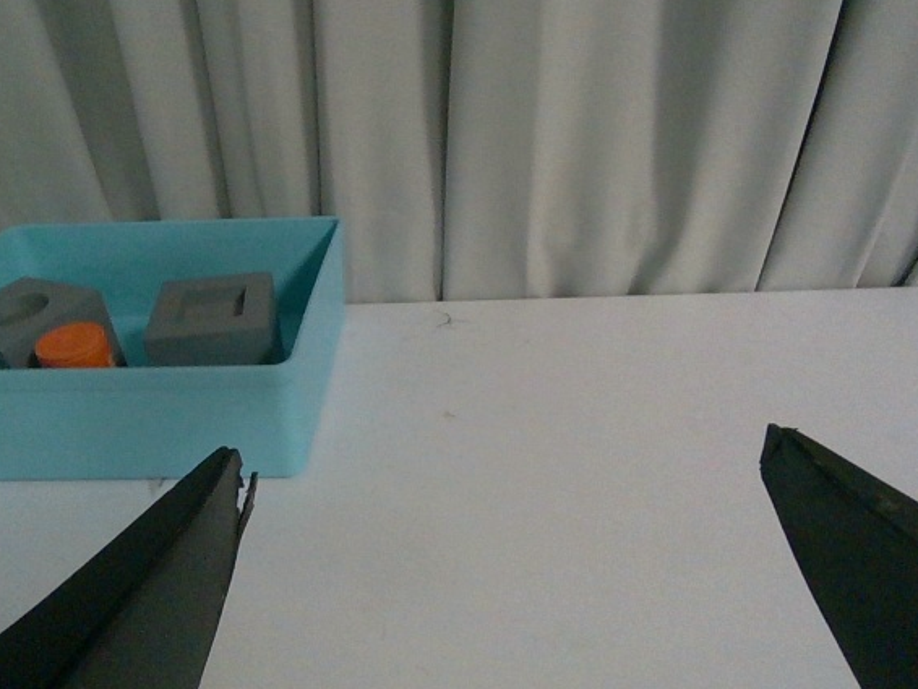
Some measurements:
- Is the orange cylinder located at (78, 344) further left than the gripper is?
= Yes.
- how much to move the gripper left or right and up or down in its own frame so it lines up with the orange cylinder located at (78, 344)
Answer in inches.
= left: 10.1 / down: 7.3
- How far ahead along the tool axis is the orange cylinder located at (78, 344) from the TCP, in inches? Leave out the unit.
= 12.2
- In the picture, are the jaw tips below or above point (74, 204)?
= Below.
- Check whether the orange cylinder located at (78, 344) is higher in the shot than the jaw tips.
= Yes.
